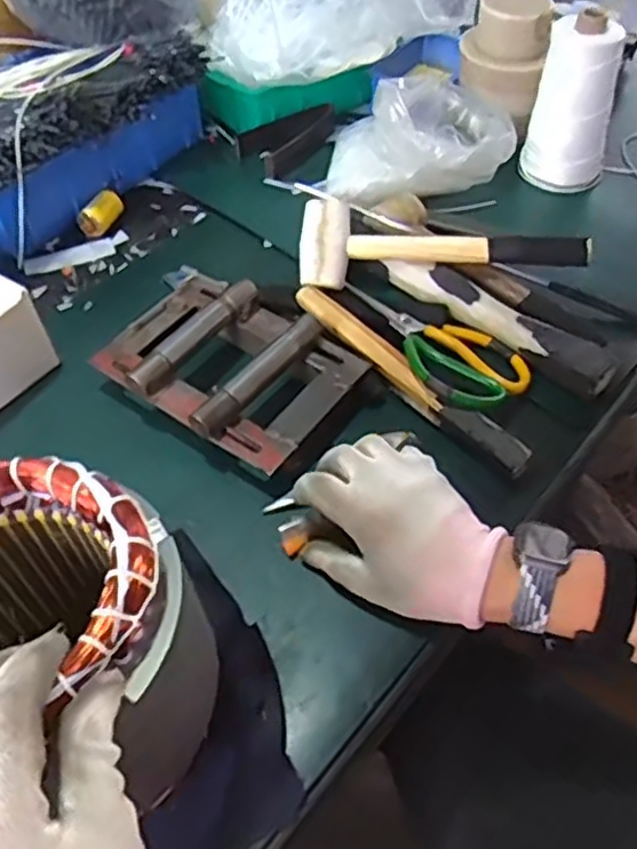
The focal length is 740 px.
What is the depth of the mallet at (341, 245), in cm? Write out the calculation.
Opposite edges: (303, 216), (588, 262)
Actual span ≈ 26.7 cm
Span in pixels = √((588 - 303)² + (262 - 216)²) = 289 px
Depth = focal length · actual span / span in pixels = 740 · 26.7 / 289 = 68.4 cm
